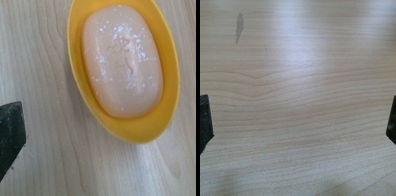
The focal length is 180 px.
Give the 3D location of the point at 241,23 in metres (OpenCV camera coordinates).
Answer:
(-0.088, -0.116, 0.267)

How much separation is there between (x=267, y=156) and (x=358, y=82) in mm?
131

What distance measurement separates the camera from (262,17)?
288 mm

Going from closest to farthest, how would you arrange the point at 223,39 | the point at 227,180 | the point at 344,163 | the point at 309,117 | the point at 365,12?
the point at 227,180, the point at 344,163, the point at 309,117, the point at 223,39, the point at 365,12

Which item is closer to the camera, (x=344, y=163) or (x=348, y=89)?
(x=344, y=163)

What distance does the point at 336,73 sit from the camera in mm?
211

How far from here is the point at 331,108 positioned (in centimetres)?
17.4

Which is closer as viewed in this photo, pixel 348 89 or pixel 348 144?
pixel 348 144

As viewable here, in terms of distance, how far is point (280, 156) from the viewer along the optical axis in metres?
0.13

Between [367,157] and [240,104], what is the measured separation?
0.12m

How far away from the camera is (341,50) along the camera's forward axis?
249mm

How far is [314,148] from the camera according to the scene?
14.3 cm

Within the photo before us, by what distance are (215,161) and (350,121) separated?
11.9 cm

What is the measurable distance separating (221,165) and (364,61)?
20.3 cm

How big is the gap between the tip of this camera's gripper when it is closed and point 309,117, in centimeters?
5.2

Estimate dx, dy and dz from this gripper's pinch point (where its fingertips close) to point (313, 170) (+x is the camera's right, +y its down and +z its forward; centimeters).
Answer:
(1.2, 4.6, 1.8)

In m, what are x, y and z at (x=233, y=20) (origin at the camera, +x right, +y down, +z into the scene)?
(-0.102, -0.122, 0.269)

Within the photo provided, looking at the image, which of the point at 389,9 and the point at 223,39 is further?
the point at 389,9

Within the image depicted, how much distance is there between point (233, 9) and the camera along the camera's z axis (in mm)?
298

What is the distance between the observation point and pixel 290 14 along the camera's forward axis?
0.31m

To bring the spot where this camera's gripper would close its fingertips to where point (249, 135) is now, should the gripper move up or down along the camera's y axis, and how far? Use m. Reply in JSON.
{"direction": "down", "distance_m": 0.024}

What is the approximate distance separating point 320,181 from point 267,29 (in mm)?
220

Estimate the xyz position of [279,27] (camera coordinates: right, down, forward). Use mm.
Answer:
(-29, -110, 272)

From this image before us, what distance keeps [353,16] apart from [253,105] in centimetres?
27.3

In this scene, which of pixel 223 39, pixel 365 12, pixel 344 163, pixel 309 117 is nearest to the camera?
pixel 344 163

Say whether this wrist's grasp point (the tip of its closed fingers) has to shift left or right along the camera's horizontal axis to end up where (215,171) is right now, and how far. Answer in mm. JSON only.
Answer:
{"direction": "left", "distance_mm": 57}

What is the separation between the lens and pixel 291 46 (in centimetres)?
24.1
